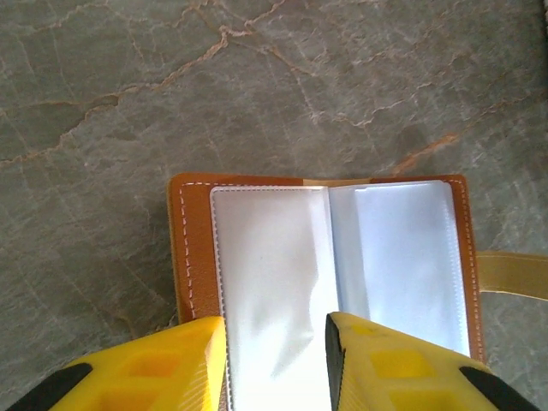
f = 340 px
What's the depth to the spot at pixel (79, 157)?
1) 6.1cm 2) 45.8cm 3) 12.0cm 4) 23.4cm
3
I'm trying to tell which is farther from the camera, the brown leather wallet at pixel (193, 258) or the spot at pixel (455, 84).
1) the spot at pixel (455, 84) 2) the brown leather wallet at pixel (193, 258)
1
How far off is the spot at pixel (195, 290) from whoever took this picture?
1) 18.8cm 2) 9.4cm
2
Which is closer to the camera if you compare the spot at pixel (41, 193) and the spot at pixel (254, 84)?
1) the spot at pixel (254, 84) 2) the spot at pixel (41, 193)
2
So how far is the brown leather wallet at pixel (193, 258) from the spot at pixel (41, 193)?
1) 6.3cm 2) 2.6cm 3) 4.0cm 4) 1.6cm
1
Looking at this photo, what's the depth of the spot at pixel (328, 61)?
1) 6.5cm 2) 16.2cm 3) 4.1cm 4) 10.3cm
2
